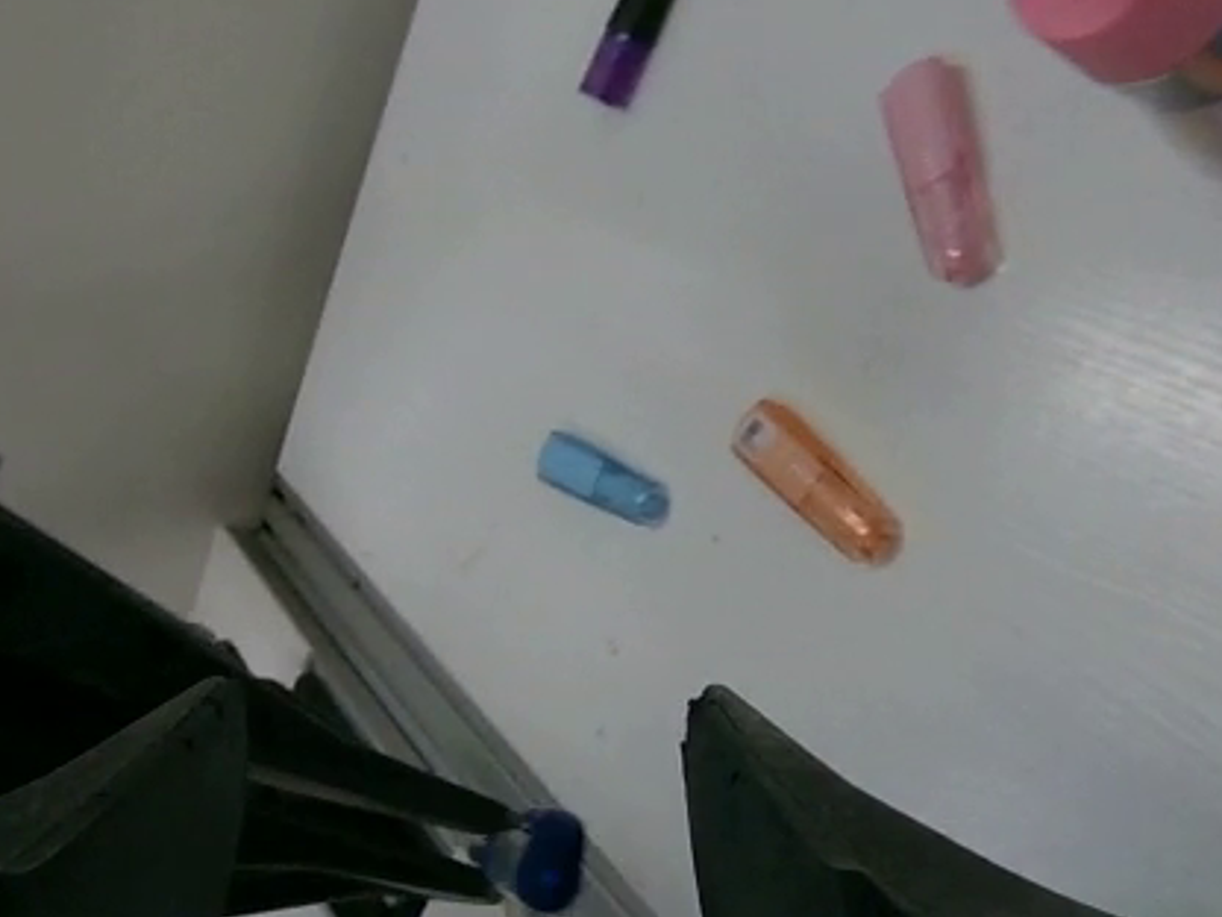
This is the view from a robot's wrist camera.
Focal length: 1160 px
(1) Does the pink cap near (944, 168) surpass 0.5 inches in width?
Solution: Yes
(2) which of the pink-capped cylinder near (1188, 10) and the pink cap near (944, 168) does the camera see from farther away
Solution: The pink cap
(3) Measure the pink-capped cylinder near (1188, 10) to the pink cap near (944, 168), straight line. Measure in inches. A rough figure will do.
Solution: Approx. 6 inches
